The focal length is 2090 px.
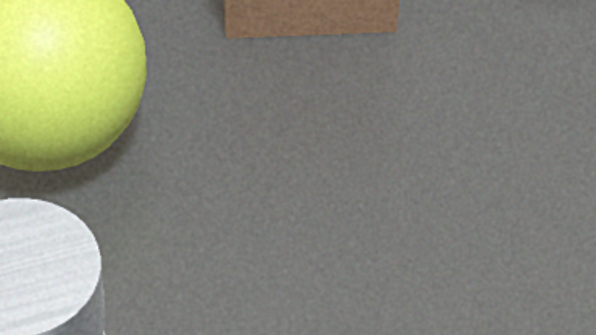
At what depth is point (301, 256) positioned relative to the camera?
65.2cm

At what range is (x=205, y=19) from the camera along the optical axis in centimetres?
71.4

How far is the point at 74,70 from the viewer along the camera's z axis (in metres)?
0.625

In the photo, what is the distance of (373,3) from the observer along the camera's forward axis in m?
0.699

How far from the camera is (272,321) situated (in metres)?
0.636

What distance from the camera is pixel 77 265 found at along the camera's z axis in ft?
1.191

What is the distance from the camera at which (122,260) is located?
0.649 metres

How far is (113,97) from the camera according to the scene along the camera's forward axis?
2.084 feet

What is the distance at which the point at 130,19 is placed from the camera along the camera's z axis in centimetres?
64.6
